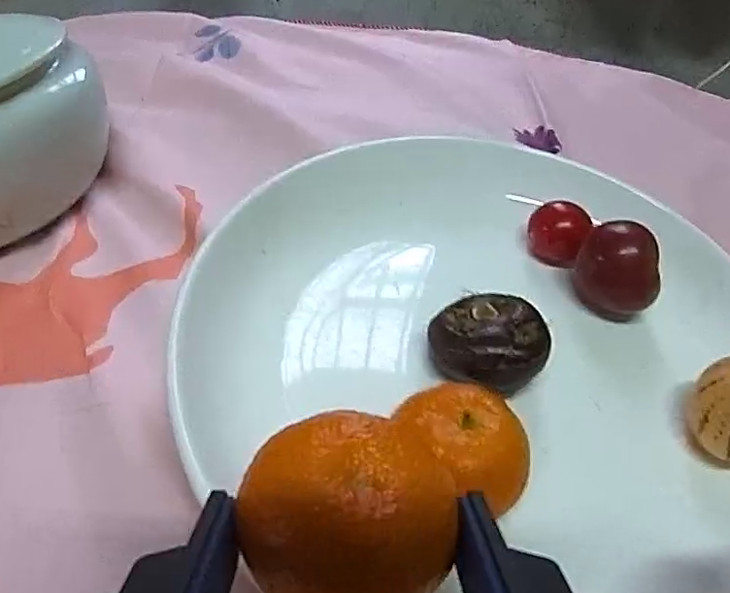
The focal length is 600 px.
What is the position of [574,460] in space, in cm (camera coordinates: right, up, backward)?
(7.5, -5.7, -19.7)

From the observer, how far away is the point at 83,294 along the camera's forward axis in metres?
0.224

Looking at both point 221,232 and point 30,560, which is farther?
point 221,232

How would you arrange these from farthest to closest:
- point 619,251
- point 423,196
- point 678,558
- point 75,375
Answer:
point 423,196
point 619,251
point 75,375
point 678,558

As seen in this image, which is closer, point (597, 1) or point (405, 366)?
point (405, 366)

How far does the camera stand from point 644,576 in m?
0.166

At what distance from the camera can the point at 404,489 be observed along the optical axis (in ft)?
0.341

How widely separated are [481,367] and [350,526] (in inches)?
4.35

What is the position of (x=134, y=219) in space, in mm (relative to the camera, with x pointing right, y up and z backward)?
(-106, 37, -262)

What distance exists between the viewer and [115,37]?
37.8 cm

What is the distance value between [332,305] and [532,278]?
0.303ft

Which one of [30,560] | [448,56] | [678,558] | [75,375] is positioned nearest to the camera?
[30,560]

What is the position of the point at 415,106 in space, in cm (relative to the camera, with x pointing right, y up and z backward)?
(3.1, 11.6, -35.1)

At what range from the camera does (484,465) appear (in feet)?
0.512

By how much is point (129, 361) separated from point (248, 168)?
0.415ft

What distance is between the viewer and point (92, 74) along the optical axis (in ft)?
0.830

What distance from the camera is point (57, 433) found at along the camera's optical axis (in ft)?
0.588

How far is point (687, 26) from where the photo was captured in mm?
846

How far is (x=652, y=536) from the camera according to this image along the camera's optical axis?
0.177 meters

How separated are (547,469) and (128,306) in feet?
0.551

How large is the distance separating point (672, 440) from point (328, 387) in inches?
5.30

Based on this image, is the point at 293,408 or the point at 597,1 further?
the point at 597,1

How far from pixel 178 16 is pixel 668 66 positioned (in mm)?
860
